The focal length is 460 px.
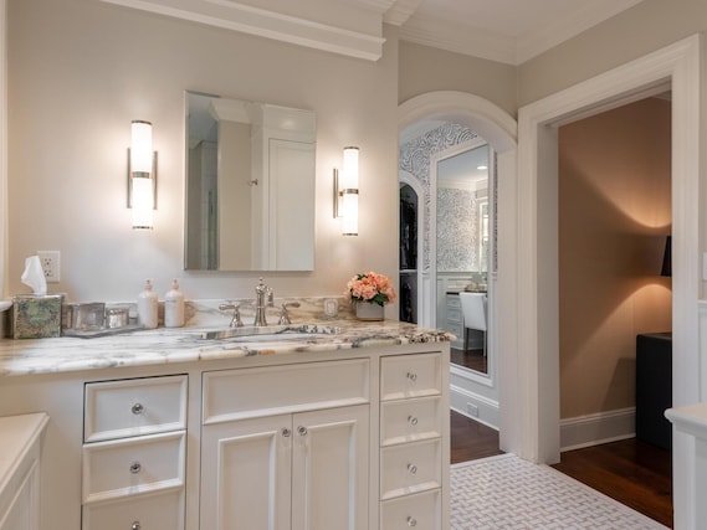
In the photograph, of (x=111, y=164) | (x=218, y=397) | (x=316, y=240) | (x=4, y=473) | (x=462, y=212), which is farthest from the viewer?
(x=462, y=212)

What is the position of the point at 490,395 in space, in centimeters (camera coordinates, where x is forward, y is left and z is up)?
(364, -108, -103)

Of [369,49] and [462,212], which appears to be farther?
[462,212]

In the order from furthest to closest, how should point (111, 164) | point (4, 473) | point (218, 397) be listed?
point (111, 164) > point (218, 397) > point (4, 473)

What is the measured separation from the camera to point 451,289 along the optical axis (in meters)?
4.37

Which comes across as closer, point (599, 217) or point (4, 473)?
point (4, 473)

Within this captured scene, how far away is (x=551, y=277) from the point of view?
115 inches

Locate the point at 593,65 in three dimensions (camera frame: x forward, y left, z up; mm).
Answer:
(2559, -1319, 1103)

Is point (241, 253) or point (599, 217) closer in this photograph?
point (241, 253)

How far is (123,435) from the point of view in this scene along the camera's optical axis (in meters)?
1.36

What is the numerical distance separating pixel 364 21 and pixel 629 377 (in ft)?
10.0

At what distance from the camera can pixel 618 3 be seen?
7.92 feet

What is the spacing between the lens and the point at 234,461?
4.99 feet

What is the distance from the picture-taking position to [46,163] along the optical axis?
70.5 inches

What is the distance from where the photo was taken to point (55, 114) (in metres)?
1.80

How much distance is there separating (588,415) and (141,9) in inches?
142

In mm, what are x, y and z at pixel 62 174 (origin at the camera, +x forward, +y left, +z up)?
(1815, 1185, 369)

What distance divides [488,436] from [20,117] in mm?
3387

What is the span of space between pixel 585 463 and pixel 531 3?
278 centimetres

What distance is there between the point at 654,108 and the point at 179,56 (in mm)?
3481

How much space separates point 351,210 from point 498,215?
1308 mm

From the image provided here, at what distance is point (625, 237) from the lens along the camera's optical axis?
341cm

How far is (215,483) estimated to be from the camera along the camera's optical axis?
4.87 feet
